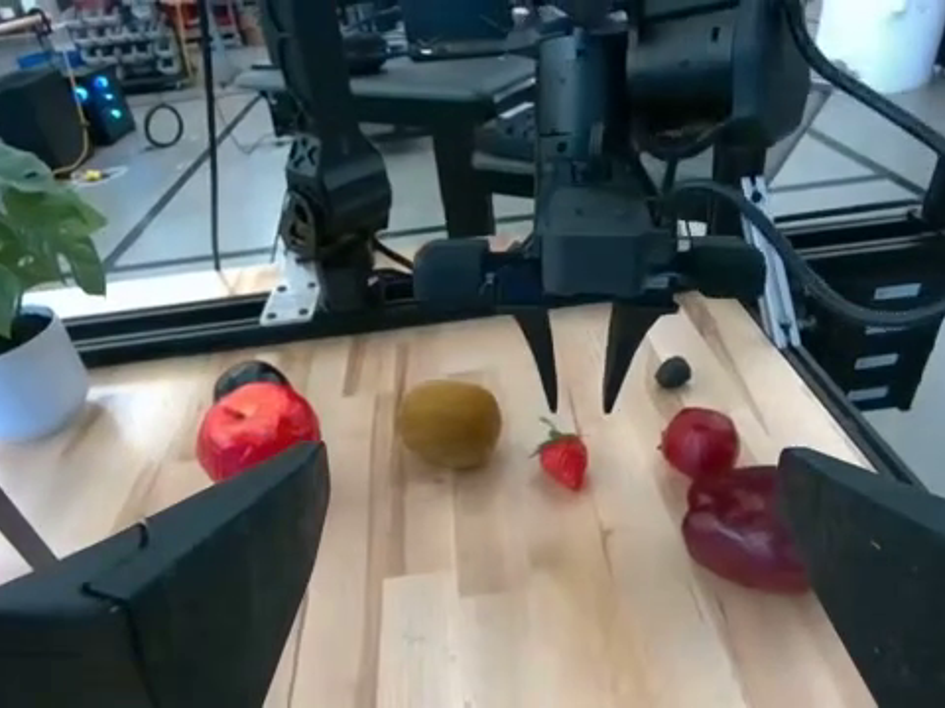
the kiwi distance from fingertips ... 31.6 centimeters
the small dark berry distance from fingertips ... 40.3 centimeters
